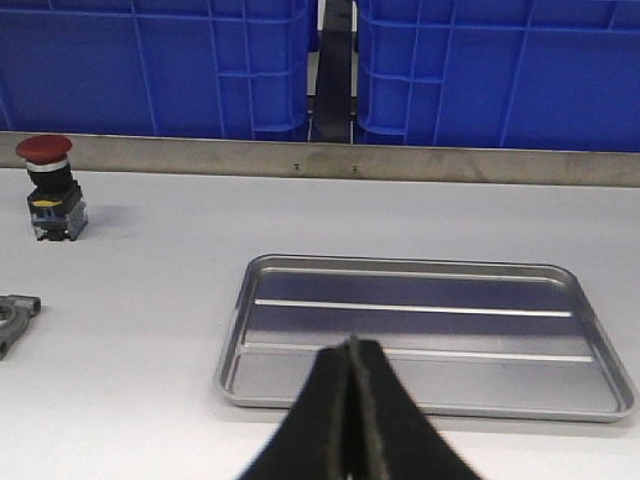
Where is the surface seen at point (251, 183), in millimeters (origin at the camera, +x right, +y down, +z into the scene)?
(-65, -54, 585)

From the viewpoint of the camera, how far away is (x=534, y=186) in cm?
58.6

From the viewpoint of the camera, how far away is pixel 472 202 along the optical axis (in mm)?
557

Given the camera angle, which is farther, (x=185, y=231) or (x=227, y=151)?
(x=227, y=151)

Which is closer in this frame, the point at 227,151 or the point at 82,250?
the point at 82,250

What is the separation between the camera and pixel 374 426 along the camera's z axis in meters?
0.084

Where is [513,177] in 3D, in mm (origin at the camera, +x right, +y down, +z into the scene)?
(188, -61, 586)

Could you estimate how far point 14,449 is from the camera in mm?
319

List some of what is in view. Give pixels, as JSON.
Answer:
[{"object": "tray", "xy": [423, 405]}]

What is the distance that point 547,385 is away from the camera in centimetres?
35.5

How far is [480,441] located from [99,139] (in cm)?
44.3

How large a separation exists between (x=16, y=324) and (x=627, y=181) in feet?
1.745

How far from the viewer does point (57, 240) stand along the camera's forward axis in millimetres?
491

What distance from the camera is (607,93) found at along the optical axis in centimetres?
53.7

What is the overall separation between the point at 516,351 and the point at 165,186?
0.354m

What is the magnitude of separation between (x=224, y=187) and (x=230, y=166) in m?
0.029

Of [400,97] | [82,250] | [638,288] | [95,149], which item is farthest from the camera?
[95,149]

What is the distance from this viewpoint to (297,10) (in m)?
0.519
